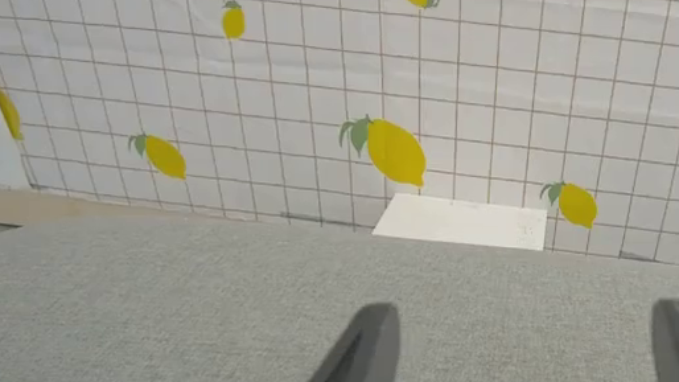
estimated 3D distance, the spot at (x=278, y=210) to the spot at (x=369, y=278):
66.2 centimetres
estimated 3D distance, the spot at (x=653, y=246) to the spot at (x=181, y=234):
67.1 centimetres
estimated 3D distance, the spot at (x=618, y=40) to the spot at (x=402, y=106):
29.2 centimetres
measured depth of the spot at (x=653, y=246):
84.4 centimetres
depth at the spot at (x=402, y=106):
89.2 centimetres
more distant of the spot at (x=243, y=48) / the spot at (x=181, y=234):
The spot at (x=243, y=48)
